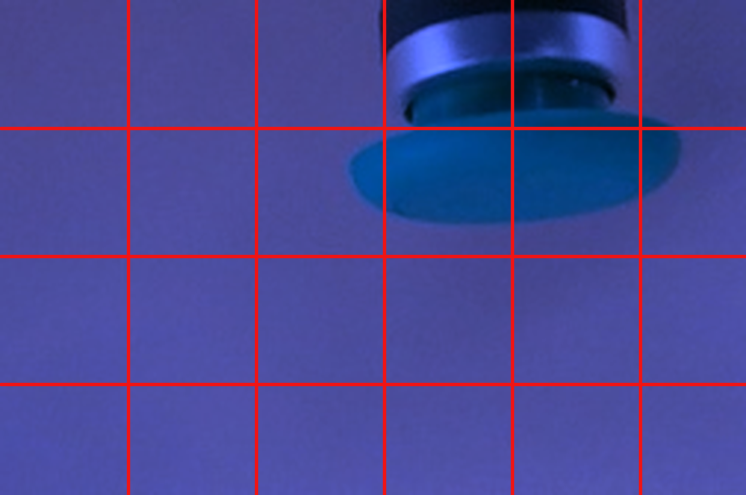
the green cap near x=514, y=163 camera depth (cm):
13
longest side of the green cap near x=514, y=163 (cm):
4
